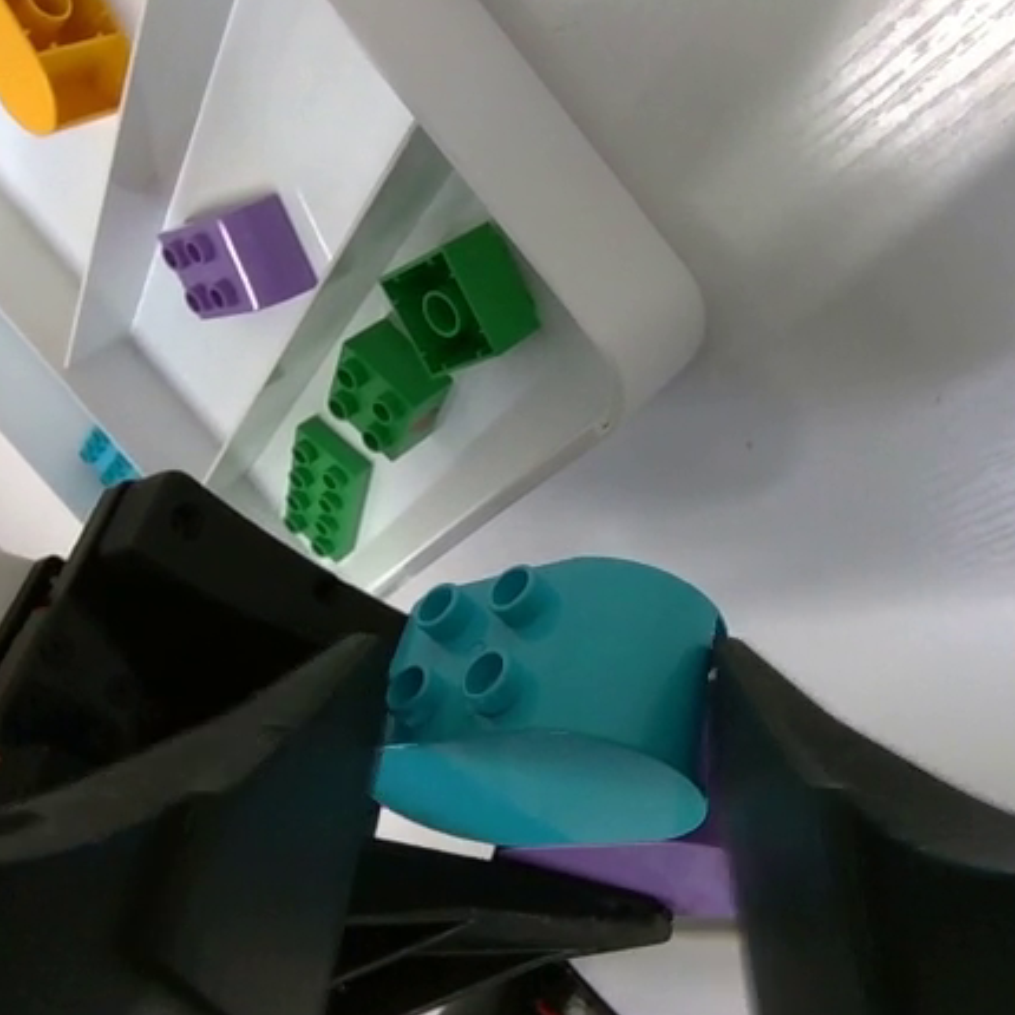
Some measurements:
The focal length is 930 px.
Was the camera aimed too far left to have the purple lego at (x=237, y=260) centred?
No.

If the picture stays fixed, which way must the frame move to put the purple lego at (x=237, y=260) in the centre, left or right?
Left.

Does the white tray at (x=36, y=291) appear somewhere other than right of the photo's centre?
Yes.

